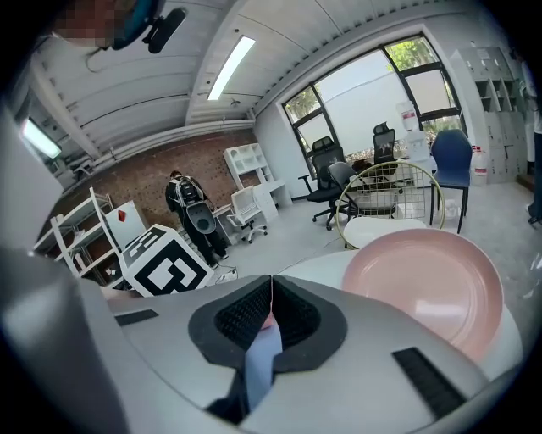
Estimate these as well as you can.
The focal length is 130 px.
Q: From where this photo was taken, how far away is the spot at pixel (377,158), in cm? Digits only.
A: 167.8
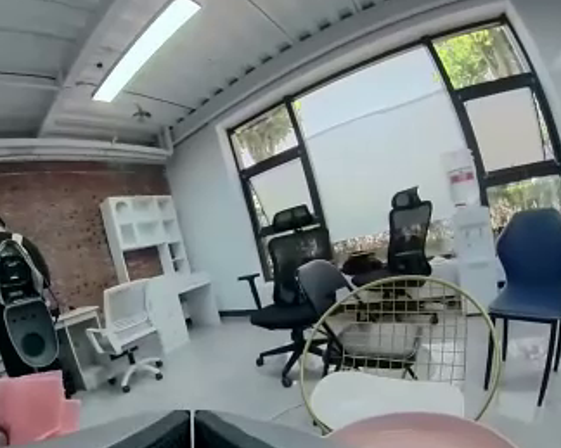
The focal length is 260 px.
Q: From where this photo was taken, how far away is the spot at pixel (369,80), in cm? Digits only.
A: 284.9
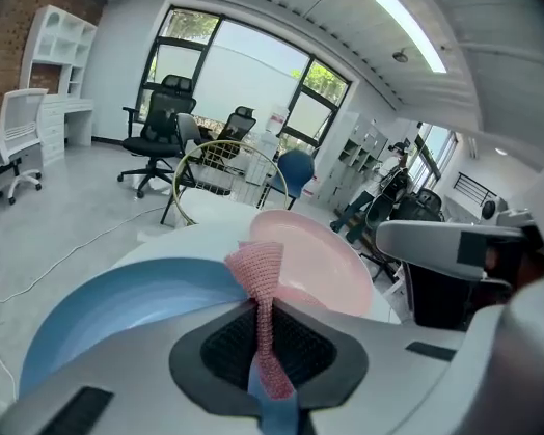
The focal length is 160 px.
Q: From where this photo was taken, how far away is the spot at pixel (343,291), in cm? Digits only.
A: 26.8
